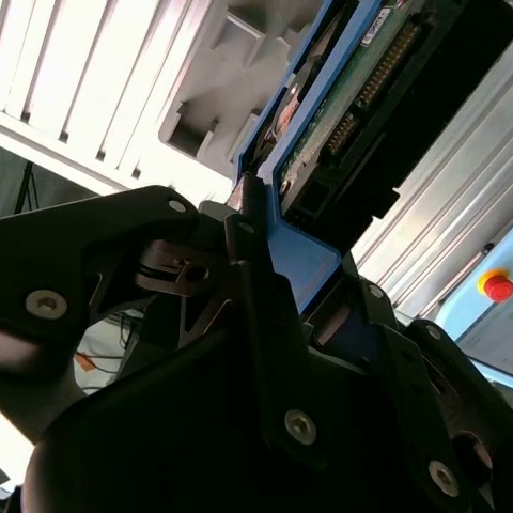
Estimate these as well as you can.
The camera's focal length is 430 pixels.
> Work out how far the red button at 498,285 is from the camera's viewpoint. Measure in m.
0.458
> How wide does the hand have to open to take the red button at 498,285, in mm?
29
